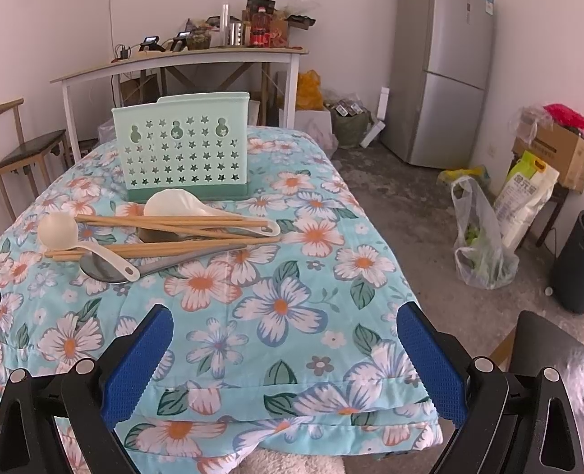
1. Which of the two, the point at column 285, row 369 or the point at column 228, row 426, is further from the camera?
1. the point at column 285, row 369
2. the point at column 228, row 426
1. the point at column 285, row 369
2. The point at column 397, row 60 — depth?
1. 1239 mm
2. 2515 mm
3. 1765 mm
3. 1765 mm
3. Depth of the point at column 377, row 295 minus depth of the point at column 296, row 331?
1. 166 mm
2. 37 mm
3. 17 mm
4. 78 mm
2. 37 mm
